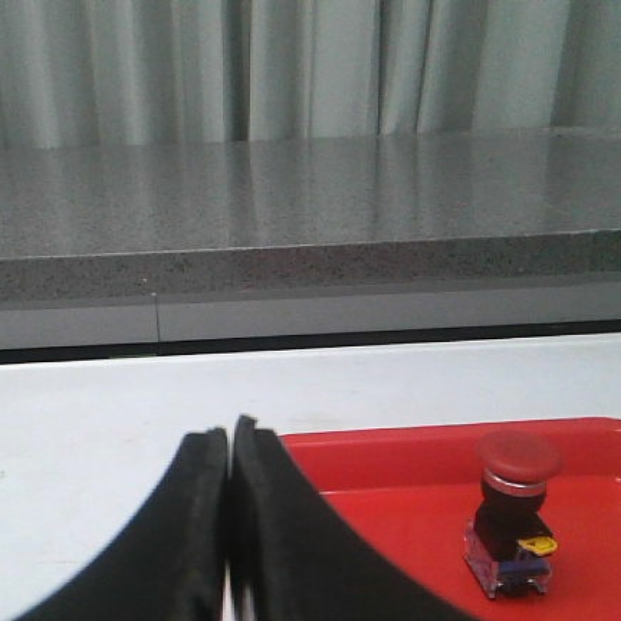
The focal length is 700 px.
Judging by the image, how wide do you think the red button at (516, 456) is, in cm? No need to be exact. Approximately 4 centimetres
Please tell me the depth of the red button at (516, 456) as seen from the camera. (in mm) Approximately 336 millimetres
